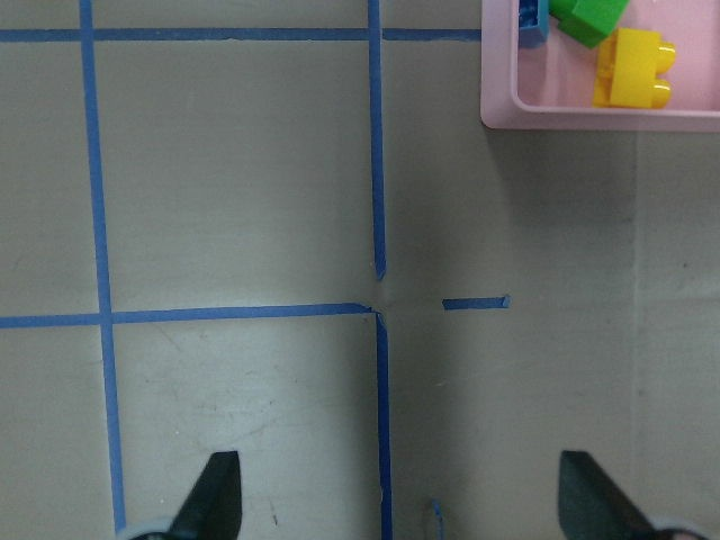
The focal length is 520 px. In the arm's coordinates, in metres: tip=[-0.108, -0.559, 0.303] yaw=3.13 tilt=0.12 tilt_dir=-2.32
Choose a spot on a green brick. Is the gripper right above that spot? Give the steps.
Green brick: at (588, 21)
Where the gripper would land: (352, 328)
Gap right in the image ≈ 0.198 m
Gap up in the image ≈ 0.254 m
Image right, in the arm's axes = (cos(yaw), sin(yaw)) = (cos(3.13), sin(3.13)) = (-1.000, 0.012)
Image up, in the arm's axes = (-sin(yaw), cos(yaw)) = (-0.012, -1.000)
Move = gap right * image right + gap up * image up = 0.198 * (-1.000, 0.012) + 0.254 * (-0.012, -1.000) = (-0.201, -0.252) m
Target = tip + move = (-0.108, -0.559) + (-0.201, -0.252) = (-0.309, -0.811) m
Distance to move = sqrt((-0.201)^2 + (-0.252)^2) = 0.322 m
Lined up (within 0.02 m)? 0.322 >= 0.02, so no
